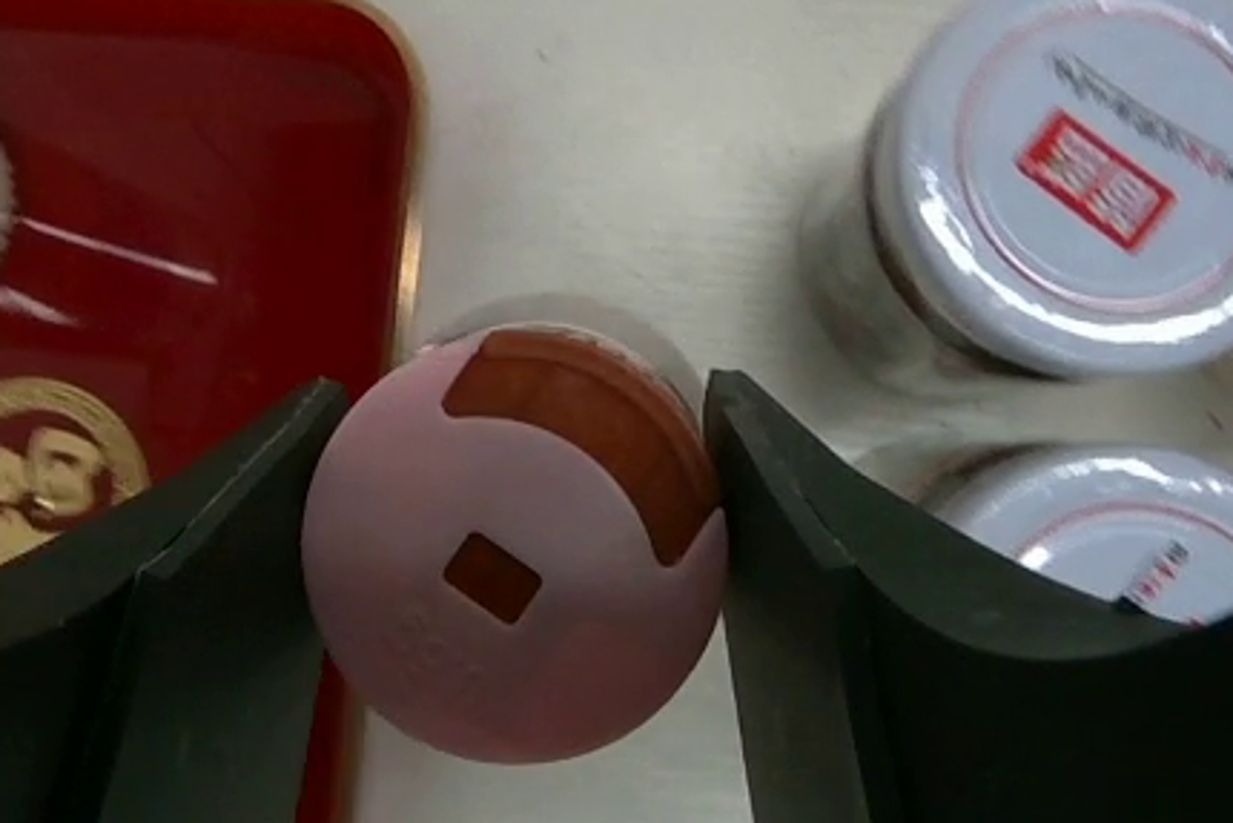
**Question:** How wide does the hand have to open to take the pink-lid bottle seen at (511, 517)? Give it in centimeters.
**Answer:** Approximately 4.3 cm.

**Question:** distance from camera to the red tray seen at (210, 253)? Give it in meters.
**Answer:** 0.261 m, roughly.

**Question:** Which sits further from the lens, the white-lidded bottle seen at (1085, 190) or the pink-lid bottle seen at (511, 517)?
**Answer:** That's the white-lidded bottle.

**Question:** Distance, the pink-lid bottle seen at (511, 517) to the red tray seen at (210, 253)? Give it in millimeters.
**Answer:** ~170 mm

